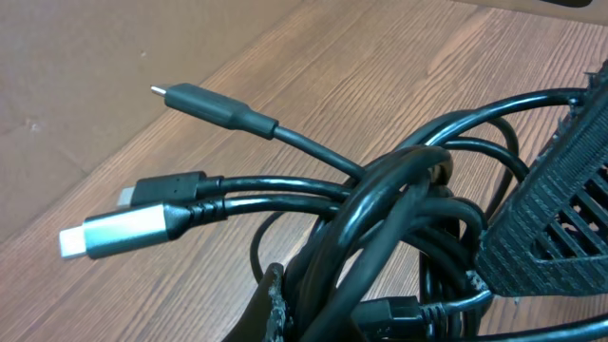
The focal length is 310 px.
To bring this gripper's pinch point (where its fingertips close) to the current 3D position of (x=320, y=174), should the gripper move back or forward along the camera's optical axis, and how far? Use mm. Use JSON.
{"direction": "forward", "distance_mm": 355}

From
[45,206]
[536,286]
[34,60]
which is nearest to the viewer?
[536,286]

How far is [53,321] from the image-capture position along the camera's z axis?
0.378 metres

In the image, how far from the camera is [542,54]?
20.95 inches

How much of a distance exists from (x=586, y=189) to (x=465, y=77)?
0.512 meters

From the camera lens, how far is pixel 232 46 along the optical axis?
2.130ft

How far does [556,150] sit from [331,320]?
76mm

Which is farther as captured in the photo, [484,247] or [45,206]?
[45,206]

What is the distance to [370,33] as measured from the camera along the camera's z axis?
0.642 metres

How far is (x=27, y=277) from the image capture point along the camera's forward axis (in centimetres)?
41.9

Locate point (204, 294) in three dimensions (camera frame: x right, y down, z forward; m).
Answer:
(-0.121, 0.149, 0.370)

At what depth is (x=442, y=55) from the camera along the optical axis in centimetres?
56.8

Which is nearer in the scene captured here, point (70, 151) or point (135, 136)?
point (70, 151)

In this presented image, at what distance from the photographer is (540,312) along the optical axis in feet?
1.019

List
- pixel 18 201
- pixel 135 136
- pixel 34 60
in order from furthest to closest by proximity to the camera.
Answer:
1. pixel 135 136
2. pixel 18 201
3. pixel 34 60

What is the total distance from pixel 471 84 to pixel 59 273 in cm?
68.4

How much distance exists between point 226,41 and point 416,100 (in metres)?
0.397

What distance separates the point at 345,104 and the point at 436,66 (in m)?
0.185

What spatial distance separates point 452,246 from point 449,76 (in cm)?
51.4

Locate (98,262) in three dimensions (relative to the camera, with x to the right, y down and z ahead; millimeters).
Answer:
(-282, 124, 417)

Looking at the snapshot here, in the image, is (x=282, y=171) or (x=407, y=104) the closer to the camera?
(x=282, y=171)

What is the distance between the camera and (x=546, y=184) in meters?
0.085

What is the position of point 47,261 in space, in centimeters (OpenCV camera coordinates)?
(-36.3, 12.7, 43.0)

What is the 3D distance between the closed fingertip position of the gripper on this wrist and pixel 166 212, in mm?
45

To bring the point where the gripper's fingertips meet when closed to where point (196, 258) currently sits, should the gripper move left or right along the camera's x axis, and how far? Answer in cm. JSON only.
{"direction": "left", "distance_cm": 14.0}

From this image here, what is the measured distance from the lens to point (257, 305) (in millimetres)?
67

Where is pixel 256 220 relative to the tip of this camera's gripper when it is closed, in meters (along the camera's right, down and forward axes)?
(-0.064, 0.033, 0.325)
